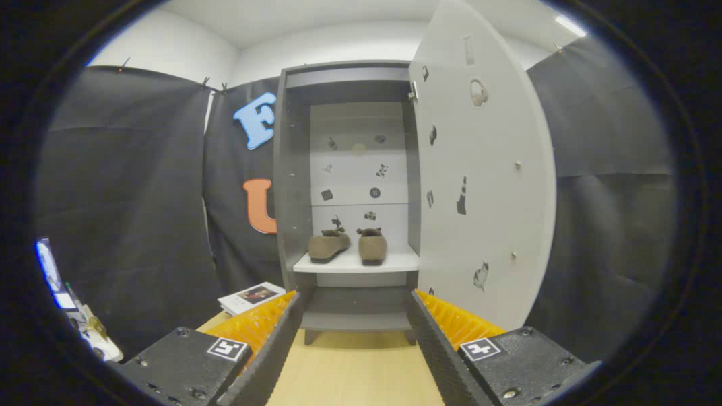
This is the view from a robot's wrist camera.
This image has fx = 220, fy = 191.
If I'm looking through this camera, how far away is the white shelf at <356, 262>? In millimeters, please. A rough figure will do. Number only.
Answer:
576
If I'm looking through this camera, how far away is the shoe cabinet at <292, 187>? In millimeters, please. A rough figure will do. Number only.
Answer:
588
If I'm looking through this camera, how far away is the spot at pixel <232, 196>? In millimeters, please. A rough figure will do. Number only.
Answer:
1000
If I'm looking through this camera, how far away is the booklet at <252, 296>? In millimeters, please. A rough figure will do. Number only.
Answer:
690
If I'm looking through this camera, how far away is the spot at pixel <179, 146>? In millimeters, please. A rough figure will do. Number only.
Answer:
826
